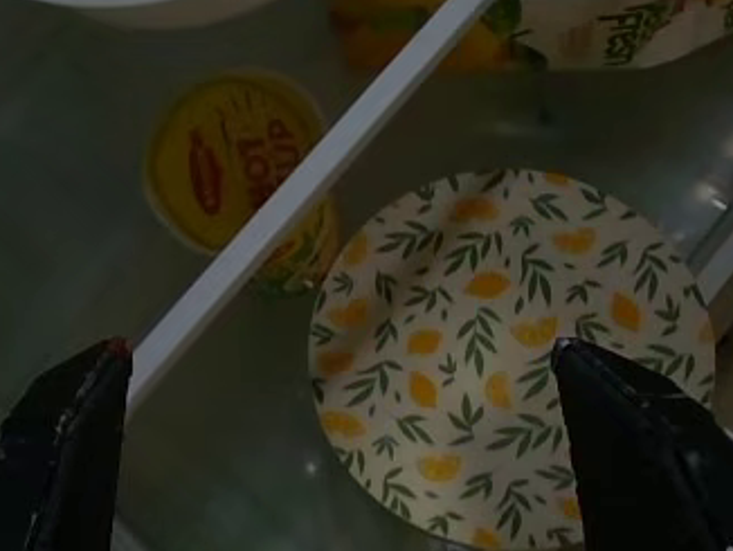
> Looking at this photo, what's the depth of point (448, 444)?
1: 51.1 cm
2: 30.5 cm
2: 30.5 cm
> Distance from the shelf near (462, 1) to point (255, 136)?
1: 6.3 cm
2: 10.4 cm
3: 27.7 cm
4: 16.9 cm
2: 10.4 cm
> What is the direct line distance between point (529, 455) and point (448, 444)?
2.6 cm
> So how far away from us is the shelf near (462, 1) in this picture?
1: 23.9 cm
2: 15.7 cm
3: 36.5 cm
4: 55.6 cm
1: 23.9 cm
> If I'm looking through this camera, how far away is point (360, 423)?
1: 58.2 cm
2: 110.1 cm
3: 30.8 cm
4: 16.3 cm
3: 30.8 cm
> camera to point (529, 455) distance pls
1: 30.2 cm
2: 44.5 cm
1: 30.2 cm
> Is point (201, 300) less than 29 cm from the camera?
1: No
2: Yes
2: Yes
